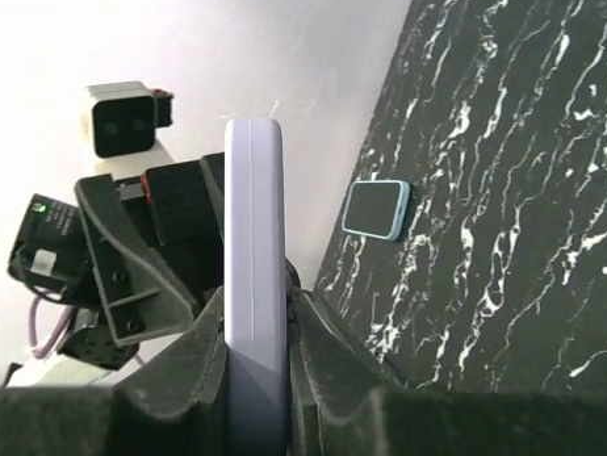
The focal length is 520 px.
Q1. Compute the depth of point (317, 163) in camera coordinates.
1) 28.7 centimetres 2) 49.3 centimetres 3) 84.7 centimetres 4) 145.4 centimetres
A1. 3)

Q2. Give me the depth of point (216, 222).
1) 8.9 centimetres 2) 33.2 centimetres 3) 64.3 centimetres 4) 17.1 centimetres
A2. 2)

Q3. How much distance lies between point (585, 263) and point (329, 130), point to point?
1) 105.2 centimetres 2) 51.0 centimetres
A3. 2)

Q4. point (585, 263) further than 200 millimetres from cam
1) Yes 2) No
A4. 1)

